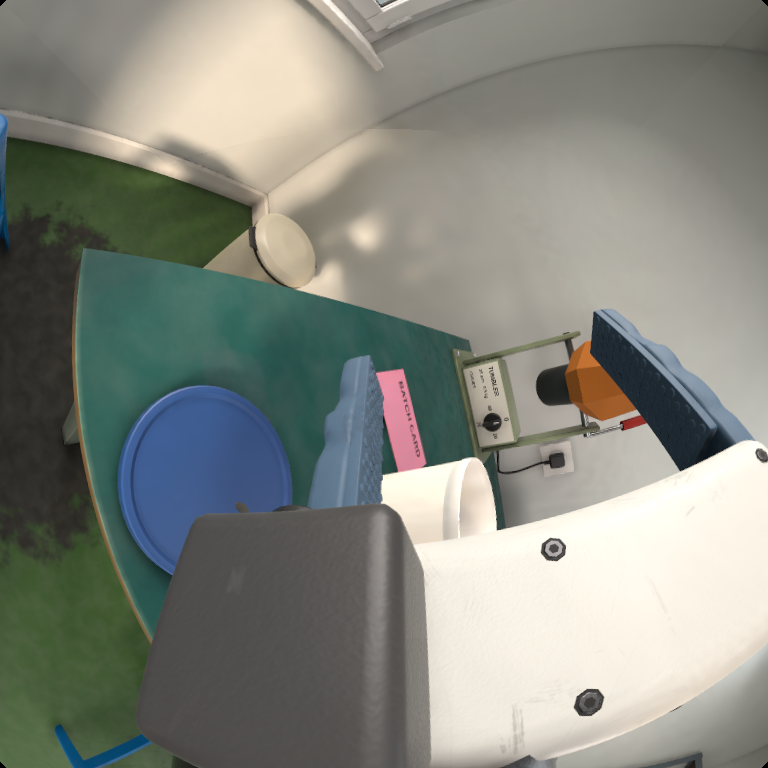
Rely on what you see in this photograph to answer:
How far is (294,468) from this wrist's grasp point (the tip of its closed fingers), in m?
0.126

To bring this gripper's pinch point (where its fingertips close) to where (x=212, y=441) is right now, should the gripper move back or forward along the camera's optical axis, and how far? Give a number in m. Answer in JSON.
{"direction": "forward", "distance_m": 0.028}

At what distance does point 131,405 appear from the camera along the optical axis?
13.1cm

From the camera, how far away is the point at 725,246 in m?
0.457

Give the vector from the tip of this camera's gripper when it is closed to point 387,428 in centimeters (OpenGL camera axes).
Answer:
(0.6, -5.2, -21.1)

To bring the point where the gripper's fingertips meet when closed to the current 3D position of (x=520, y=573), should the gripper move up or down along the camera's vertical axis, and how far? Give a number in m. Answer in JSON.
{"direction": "down", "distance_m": 0.033}

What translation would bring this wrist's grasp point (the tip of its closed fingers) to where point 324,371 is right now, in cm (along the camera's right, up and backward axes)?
(-5.0, 0.7, -14.4)

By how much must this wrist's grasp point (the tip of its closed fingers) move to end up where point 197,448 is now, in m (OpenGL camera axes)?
(-0.100, -0.039, -0.018)

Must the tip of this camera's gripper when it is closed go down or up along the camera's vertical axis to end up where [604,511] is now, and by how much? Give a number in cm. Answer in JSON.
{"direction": "down", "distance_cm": 2.6}

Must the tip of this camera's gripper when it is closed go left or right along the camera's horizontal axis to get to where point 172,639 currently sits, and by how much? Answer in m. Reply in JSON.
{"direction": "left", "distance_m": 0.022}

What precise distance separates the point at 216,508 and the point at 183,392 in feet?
0.218

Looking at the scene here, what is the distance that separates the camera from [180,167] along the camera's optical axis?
841 mm

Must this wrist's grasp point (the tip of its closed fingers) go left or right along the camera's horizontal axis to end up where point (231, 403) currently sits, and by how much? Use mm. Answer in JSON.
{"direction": "left", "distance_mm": 90}

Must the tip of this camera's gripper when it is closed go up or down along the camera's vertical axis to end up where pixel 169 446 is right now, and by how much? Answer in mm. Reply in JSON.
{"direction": "down", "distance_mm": 36}

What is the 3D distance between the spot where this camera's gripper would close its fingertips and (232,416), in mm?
102

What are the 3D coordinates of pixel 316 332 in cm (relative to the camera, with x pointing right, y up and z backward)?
(-6.0, 4.6, -28.2)

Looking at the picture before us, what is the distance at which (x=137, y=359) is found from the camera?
0.139 meters

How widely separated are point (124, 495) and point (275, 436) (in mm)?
107

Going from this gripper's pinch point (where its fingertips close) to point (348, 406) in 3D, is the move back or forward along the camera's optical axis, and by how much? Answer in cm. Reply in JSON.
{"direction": "back", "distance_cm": 3.1}
